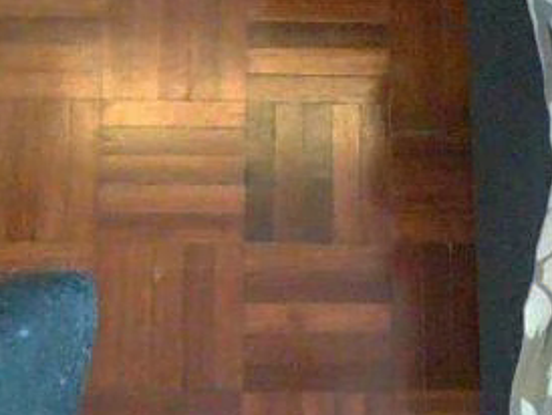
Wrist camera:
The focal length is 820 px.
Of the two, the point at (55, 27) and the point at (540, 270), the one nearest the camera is the point at (540, 270).
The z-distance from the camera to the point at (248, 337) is 27 inches.
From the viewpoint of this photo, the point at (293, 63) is 29 inches away.
